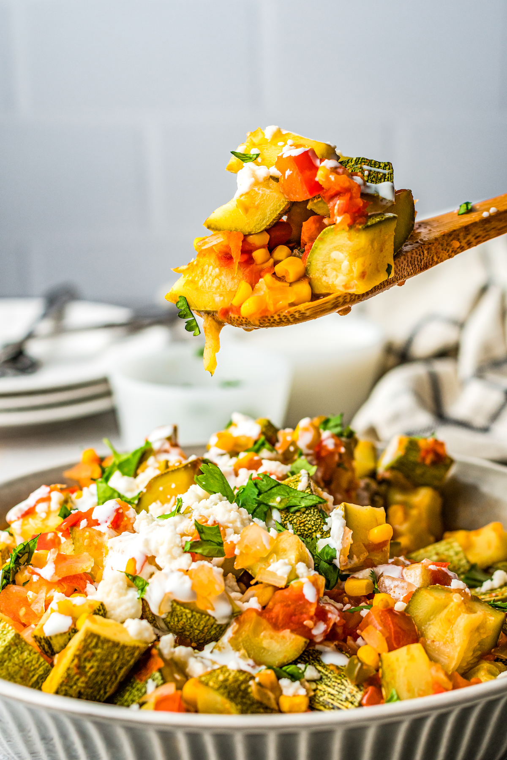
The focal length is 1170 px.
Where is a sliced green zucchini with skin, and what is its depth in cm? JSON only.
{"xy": [94, 660], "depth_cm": 35.5}
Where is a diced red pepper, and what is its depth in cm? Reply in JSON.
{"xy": [298, 174], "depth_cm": 41.1}
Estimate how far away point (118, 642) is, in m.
0.359
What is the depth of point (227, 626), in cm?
37.9
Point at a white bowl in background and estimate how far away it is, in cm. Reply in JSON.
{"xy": [197, 390], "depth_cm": 61.8}
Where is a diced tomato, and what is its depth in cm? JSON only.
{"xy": [391, 626], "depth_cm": 38.1}
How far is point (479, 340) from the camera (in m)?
0.731
